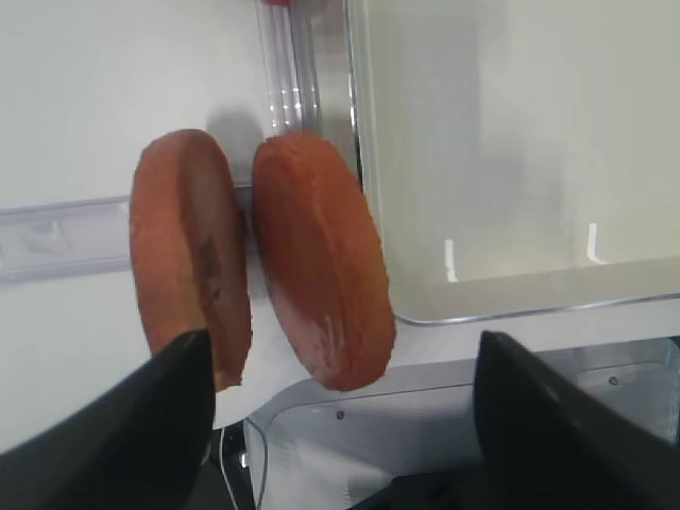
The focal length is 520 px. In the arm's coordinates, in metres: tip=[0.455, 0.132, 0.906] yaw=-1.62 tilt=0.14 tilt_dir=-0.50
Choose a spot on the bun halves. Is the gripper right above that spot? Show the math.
Bun halves: pixel (320, 261)
Spot straight below the gripper: (336, 296)
Gap right in the image ≈ -0.004 m
Gap up in the image ≈ 0.008 m
Image right, in the arm's axes = (cos(yaw), sin(yaw)) = (cos(-1.62), sin(-1.62)) = (-0.049, -0.999)
Image up, in the arm's axes = (-sin(yaw), cos(yaw)) = (0.999, -0.049)
Move = gap right × image right + gap up × image up = -0.004 × (-0.049, -0.999) + 0.008 × (0.999, -0.049) = (0.008, 0.004) m
Goal = tip + move = (0.455, 0.132) + (0.008, 0.004) = (0.463, 0.136) m
Distance to move = √(0.008² + 0.004²) = 0.009 m
Lined up (within 0.02 m)? 0.009 < 0.02, so yes
